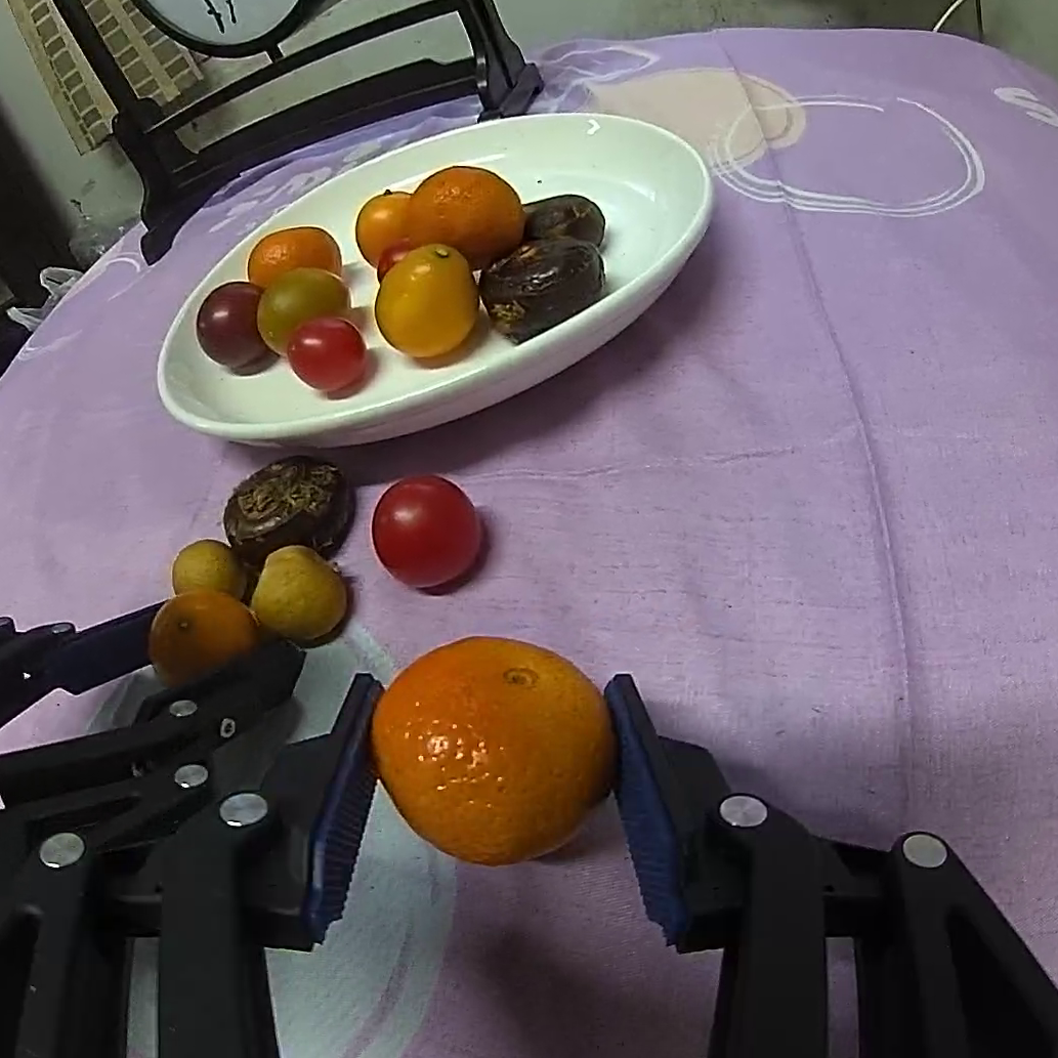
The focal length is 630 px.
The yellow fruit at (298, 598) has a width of 2.7 cm.
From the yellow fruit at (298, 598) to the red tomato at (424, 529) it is 4.0 cm.
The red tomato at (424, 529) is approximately 2.9 cm in width.
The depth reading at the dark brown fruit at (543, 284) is 19.5 cm.
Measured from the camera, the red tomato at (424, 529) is 16.1 cm away.
